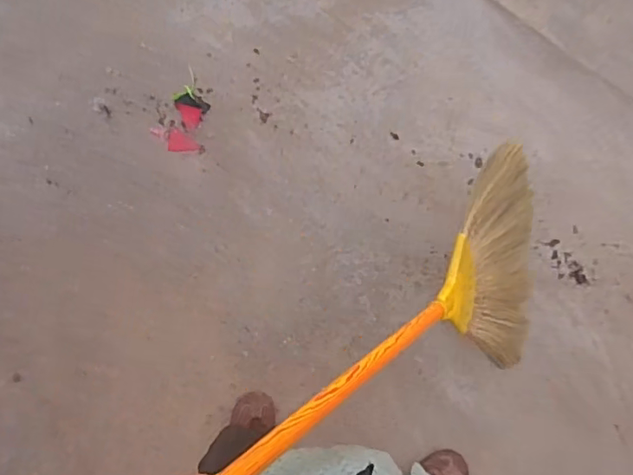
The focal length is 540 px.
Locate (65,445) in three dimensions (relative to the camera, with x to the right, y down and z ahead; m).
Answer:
(-0.523, 0.434, 1.050)

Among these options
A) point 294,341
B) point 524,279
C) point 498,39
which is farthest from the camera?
point 498,39

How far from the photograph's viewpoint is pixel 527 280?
1085mm

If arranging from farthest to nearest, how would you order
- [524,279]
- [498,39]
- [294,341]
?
[498,39] > [294,341] > [524,279]

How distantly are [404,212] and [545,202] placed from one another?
0.31m

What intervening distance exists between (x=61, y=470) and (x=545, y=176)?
3.980 ft

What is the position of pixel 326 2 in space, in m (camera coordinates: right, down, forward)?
(0.017, -0.569, 1.335)

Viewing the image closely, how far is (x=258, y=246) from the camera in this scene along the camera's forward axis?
4.015 ft

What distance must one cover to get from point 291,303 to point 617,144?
796 millimetres

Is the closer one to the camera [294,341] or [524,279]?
[524,279]

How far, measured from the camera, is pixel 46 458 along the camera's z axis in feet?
3.39

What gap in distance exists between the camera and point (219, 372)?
117.2 cm

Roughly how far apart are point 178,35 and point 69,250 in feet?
1.91

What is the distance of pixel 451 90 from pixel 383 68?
16.3 cm

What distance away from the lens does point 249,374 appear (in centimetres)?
117.7

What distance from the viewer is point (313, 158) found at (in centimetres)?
125.3

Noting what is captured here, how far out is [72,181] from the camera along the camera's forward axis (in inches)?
47.66

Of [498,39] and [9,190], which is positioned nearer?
[9,190]

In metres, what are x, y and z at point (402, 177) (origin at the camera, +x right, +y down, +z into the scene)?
(0.185, -0.135, 1.263)

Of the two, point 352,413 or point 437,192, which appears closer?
point 352,413

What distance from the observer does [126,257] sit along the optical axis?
1180 millimetres

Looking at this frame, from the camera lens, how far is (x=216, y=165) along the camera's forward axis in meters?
1.24

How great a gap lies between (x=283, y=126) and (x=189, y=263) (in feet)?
1.27
